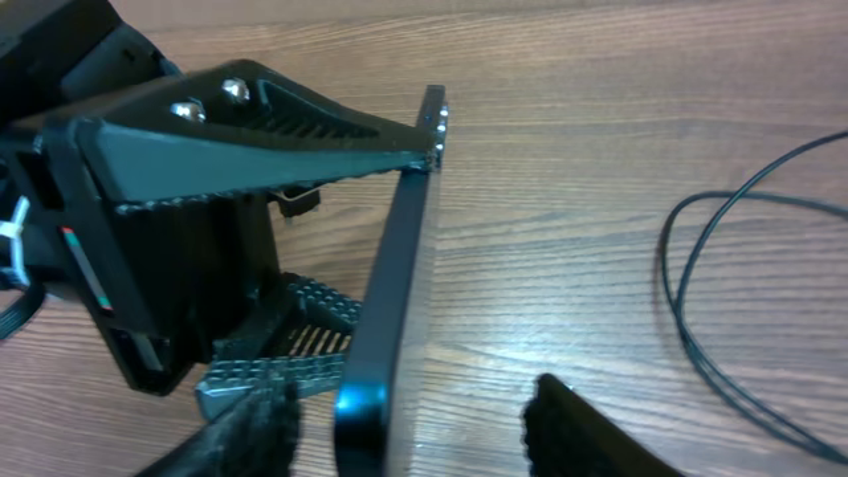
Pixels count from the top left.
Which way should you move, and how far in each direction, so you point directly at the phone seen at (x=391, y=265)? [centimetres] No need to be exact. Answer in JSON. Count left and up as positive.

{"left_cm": 1, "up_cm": 3}

